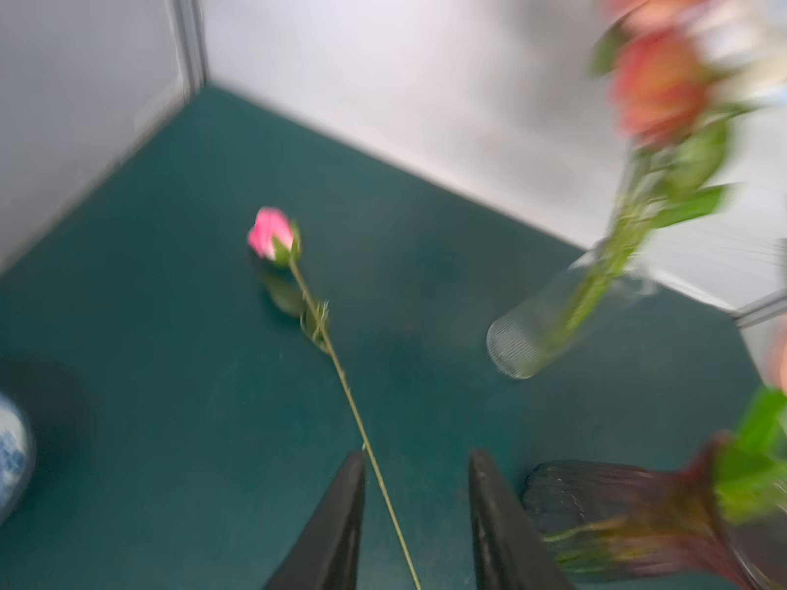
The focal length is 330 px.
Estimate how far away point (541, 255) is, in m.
0.60
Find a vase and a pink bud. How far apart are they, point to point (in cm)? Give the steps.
Vase: at (527, 339), depth ≈ 40.6 cm
Pink bud: at (271, 226), depth ≈ 38.5 cm
Difference across the image ≈ 32.9 cm
Depth difference = 40.6 - 38.5 = 2.1 cm
Distance = √(difference across the image² + depth difference²) = √(32.9² + 2.1²) = 33.0 cm
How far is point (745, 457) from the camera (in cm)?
19.9
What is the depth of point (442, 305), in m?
0.47
